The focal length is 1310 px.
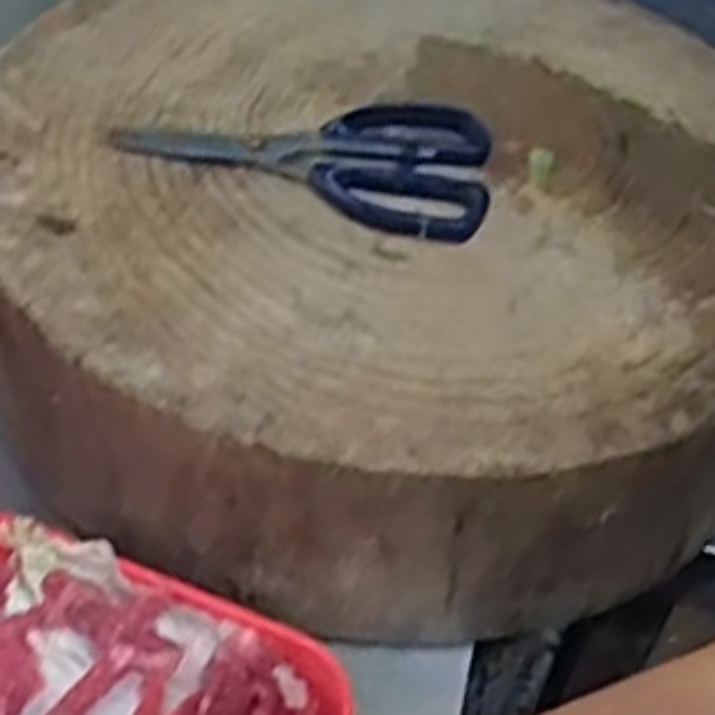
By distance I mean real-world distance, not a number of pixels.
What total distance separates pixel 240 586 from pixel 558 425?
149 millimetres

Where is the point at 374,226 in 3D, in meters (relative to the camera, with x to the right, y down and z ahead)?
(0.008, -0.058, 0.580)

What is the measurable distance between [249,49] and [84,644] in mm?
319

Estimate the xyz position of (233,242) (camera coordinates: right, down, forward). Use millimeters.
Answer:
(-53, -49, 563)

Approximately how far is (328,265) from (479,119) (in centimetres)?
13.2

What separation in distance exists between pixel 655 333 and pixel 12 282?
0.27 meters

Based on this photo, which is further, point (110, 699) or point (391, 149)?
point (391, 149)

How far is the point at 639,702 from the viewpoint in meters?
0.33

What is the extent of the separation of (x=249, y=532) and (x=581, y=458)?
13.3cm

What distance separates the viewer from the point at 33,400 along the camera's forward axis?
21.28 inches

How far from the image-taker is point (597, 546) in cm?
53.2

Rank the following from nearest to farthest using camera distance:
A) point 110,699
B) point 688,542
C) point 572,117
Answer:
1. point 110,699
2. point 688,542
3. point 572,117

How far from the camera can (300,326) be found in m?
0.53

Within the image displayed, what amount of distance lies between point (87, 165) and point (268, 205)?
8.3 cm

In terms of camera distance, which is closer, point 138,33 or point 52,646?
point 52,646

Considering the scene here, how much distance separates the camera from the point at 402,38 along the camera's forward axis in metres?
0.70

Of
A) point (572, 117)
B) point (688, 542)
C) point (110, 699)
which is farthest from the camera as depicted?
point (572, 117)

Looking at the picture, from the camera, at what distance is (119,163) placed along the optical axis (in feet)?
1.95

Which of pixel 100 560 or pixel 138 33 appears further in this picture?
pixel 138 33

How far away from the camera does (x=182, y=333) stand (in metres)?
0.52

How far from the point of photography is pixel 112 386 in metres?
0.50

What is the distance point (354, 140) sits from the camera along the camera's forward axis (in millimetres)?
608

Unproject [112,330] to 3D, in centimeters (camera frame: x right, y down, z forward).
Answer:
(-9.6, -1.0, 51.4)
